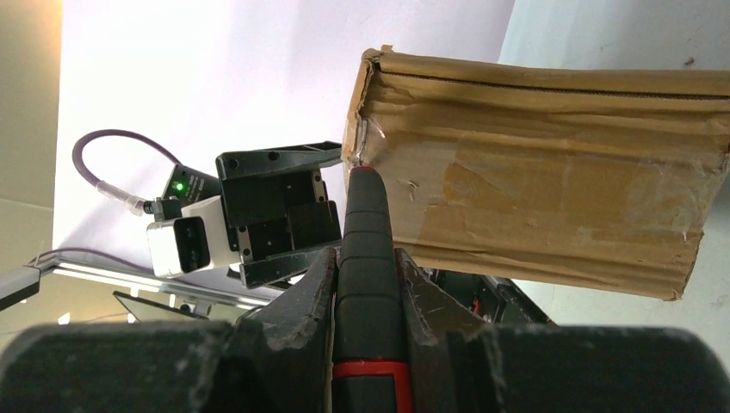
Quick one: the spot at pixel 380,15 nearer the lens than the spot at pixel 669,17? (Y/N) N
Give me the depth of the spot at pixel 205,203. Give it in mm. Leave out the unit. 305
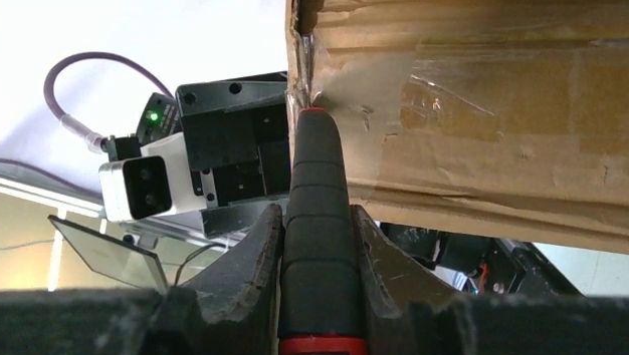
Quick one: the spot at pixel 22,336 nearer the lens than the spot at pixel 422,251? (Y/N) Y
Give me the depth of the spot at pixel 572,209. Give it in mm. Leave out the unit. 186
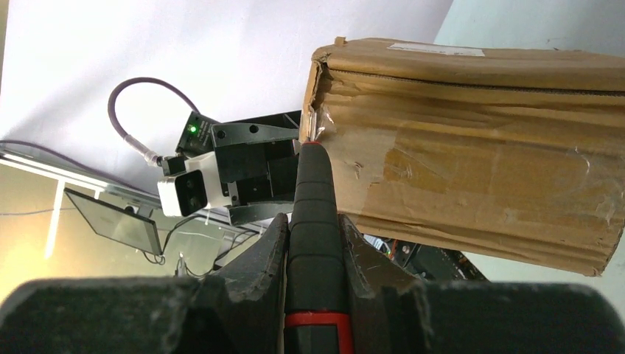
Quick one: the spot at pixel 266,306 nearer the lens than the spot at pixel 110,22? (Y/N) Y
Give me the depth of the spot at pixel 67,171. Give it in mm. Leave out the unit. 807
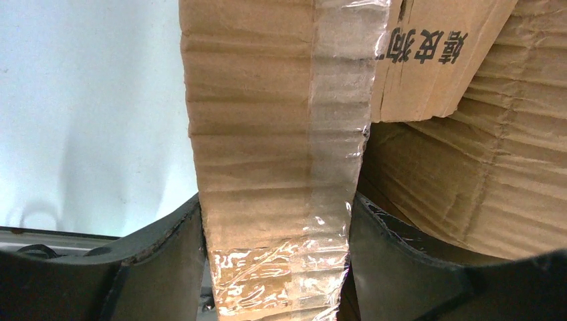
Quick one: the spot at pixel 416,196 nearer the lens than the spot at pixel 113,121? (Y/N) Y
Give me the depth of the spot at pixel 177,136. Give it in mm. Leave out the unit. 310
